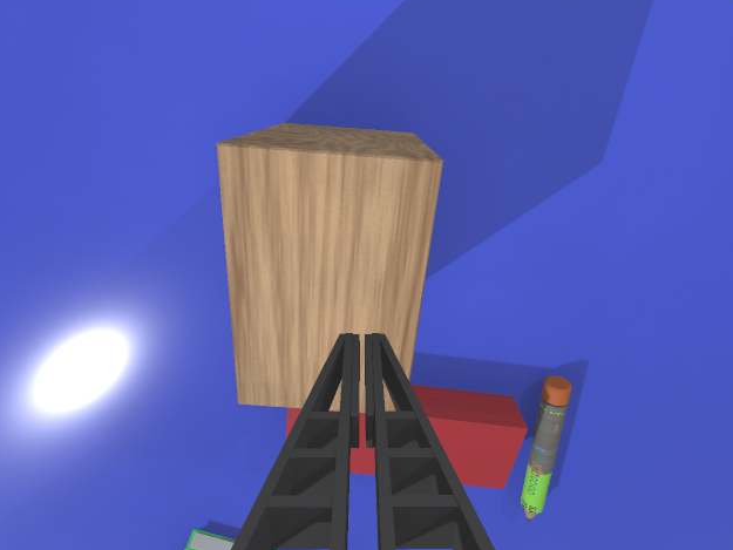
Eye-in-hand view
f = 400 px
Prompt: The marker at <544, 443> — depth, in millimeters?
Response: 200 mm.

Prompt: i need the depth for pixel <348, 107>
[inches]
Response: 5.9 in.

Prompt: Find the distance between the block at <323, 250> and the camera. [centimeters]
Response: 9.5 cm.

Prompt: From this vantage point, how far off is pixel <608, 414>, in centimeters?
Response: 20.7 cm.

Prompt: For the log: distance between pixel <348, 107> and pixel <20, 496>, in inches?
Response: 11.8 in.

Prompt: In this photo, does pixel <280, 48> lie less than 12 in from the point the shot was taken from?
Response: Yes.

